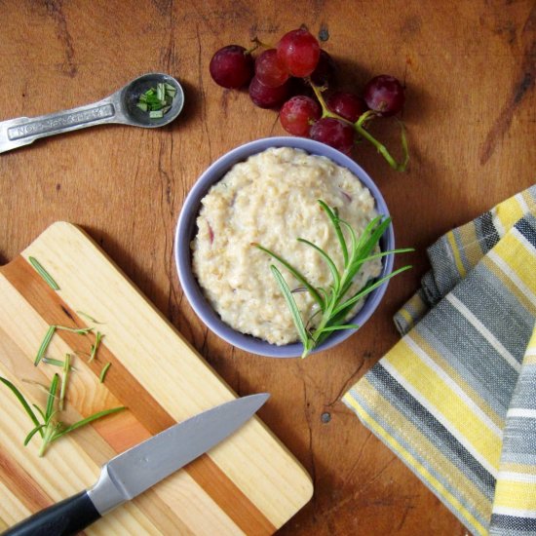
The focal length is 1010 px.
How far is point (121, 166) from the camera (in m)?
0.515
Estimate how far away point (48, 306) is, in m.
0.504
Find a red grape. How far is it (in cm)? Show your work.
Position in the image: (298, 53)
Edge pixels: (293, 30), (303, 76)
Size in the image = √((303 - 293)² + (76 - 30)²) = 47 px
True size ≈ 2.2 cm
Distance = focal length · true size / size in the image = 1010 · 2.2 / 47 = 47.3 cm
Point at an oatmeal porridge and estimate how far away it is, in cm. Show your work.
Position in the image: (277, 227)
Edge pixels: (222, 319), (325, 159)
Size in the image = √((325 - 222)² + (319 - 159)²) = 190 px
True size ≈ 8.7 cm
Distance = focal length · true size / size in the image = 1010 · 8.7 / 190 = 46.2 cm
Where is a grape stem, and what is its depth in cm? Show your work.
Position in the image: (364, 133)
Edge pixels: (308, 81), (408, 161)
Size in the image = √((408 - 308)² + (161 - 81)²) = 128 px
True size ≈ 6.1 cm
Distance = focal length · true size / size in the image = 1010 · 6.1 / 128 = 48.1 cm
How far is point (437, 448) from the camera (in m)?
0.498
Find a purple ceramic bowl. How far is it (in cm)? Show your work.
Position in the image: (190, 232)
Edge pixels: (227, 341), (309, 140)
Size in the image = √((309 - 227)² + (341 - 140)²) = 217 px
True size ≈ 10.2 cm
Distance = focal length · true size / size in the image = 1010 · 10.2 / 217 = 47.5 cm
